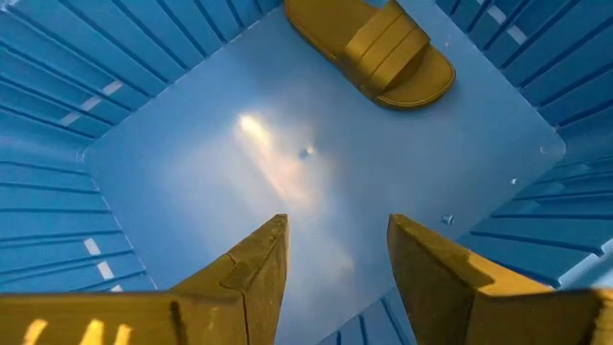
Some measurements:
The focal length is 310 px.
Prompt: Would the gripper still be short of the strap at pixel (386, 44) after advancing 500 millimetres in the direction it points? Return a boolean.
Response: False

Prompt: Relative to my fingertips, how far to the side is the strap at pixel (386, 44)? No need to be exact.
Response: 70 millimetres to the right

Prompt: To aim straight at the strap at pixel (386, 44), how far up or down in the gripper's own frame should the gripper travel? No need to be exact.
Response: 69 millimetres up

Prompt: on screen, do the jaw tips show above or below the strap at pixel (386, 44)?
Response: Below

